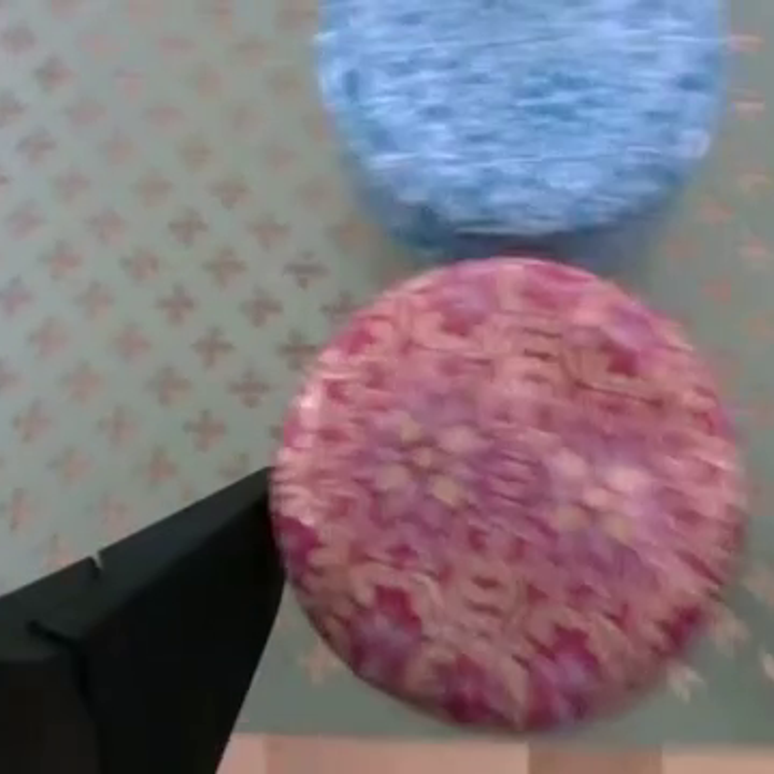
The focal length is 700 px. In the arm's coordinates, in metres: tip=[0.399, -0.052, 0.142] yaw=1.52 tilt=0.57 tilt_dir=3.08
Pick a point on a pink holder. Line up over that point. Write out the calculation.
Pink holder: at (512, 476)
Going straight down, the gripper lands at: (555, 506)
Gap right in the picture: about -0.007 m
Gap up in the picture: about 0.003 m
Picture right, in the arm's axes = (cos(yaw), sin(yaw)) = (cos(1.52), sin(1.52)) = (0.051, 0.999)
Picture up, in the arm's axes = (-sin(yaw), cos(yaw)) = (-0.999, 0.051)
Move = gap right * picture right + gap up * picture up = -0.007 * (0.051, 0.999) + 0.003 * (-0.999, 0.051) = (-0.003, -0.007) m
Goal = tip + move = (0.399, -0.052) + (-0.003, -0.007) = (0.396, -0.059) m
Length of the move = sqrt((-0.003)^2 + (-0.007)^2) = 0.008 m
Lined up before moving (within 0.02 m)? 0.008 < 0.02, so yes
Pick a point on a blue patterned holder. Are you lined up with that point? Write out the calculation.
Blue patterned holder: at (525, 108)
Going straight down, the gripper lands at: (555, 506)
Gap right in the picture: about -0.005 m
Gap up in the picture: about 0.056 m
Picture right, in the arm's axes = (cos(yaw), sin(yaw)) = (cos(1.52), sin(1.52)) = (0.051, 0.999)
Picture up, in the arm's axes = (-sin(yaw), cos(yaw)) = (-0.999, 0.051)
Move = gap right * picture right + gap up * picture up = -0.005 * (0.051, 0.999) + 0.056 * (-0.999, 0.051) = (-0.056, -0.002) m
Goal = tip + move = (0.399, -0.052) + (-0.056, -0.002) = (0.343, -0.054) m
Length of the move = sqrt((-0.056)^2 + (-0.002)^2) = 0.056 m
Lined up (within 0.02 m)? 0.056 >= 0.02, so no
